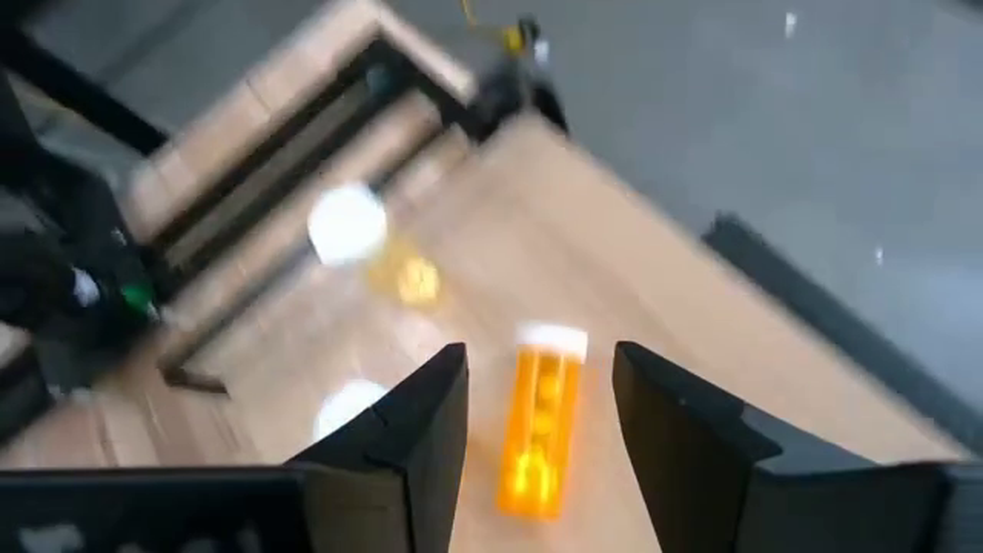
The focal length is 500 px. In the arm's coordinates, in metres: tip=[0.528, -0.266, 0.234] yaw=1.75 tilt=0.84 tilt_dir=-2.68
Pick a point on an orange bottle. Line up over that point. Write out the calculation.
Orange bottle: at (539, 426)
Spot straight below the gripper: (600, 421)
Offset right in the image ≈ -0.020 m
Offset up in the image ≈ -0.003 m
Image right, in the arm's axes = (cos(yaw), sin(yaw)) = (cos(1.75), sin(1.75)) = (-0.178, 0.984)
Image up, in the arm's axes = (-sin(yaw), cos(yaw)) = (-0.984, -0.178)
Move = offset right * image right + offset up * image up = -0.020 * (-0.178, 0.984) + (-0.003) * (-0.984, -0.178) = (0.007, -0.019) m
Goal = tip + move = (0.528, -0.266) + (0.007, -0.019) = (0.535, -0.285) m
Length of the move = sqrt(0.007^2 + (-0.019)^2) = 0.02025 m
Lined up before moving (within 0.02 m)? 0.02025 >= 0.02, so no
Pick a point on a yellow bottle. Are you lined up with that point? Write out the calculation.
Yellow bottle: at (363, 238)
Spot straight below the gripper: (600, 421)
Offset right in the image ≈ -0.066 m
Offset up in the image ≈ 0.052 m
Image right, in the arm's axes = (cos(yaw), sin(yaw)) = (cos(1.75), sin(1.75)) = (-0.178, 0.984)
Image up, in the arm's axes = (-sin(yaw), cos(yaw)) = (-0.984, -0.178)
Move = offset right * image right + offset up * image up = -0.066 * (-0.178, 0.984) + 0.052 * (-0.984, -0.178) = (-0.039, -0.074) m
Goal = tip + move = (0.528, -0.266) + (-0.039, -0.074) = (0.489, -0.340) m
Length of the move = sqrt((-0.039)^2 + (-0.074)^2) = 0.084 m
Lined up (within 0.02 m)? 0.084 >= 0.02, so no
